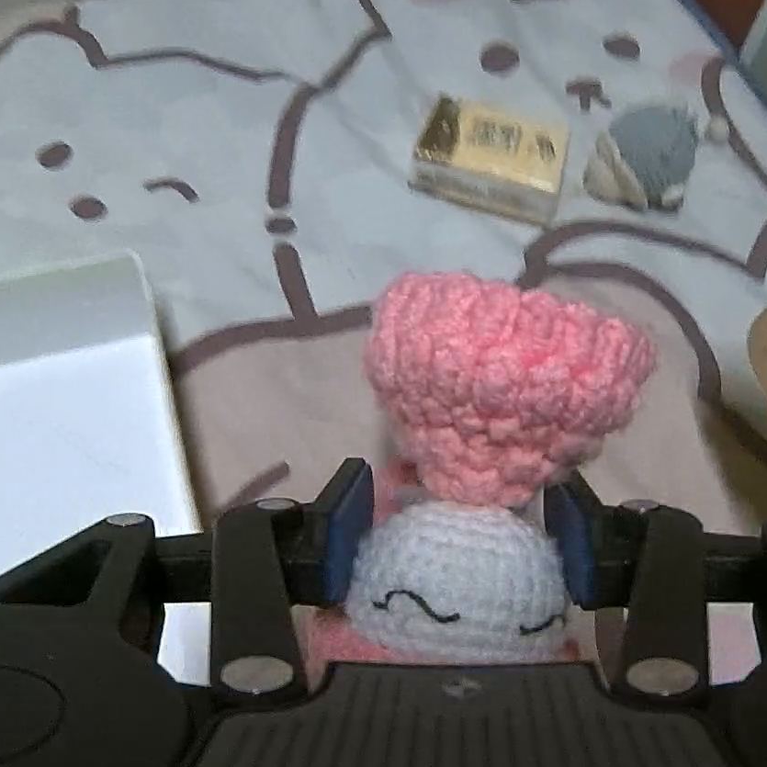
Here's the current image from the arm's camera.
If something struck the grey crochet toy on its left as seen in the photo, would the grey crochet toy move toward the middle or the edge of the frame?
The edge.
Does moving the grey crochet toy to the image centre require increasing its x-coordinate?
No.
